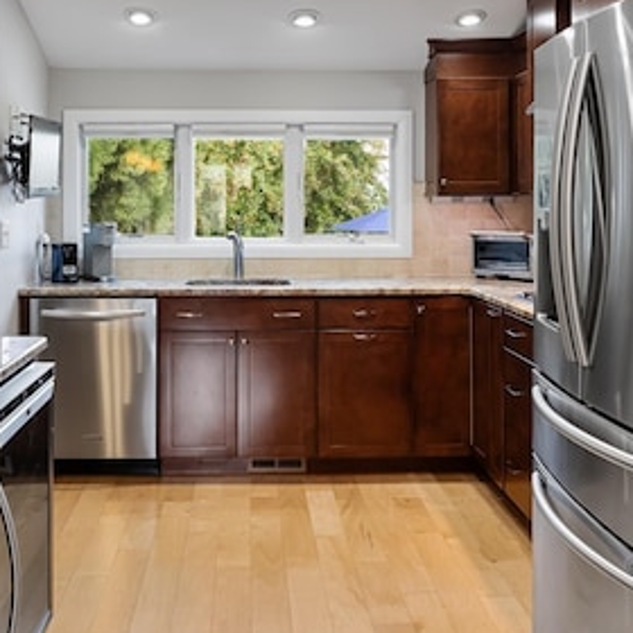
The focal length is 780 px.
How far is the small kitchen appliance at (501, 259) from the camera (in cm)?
402.7
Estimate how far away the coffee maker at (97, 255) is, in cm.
411.7
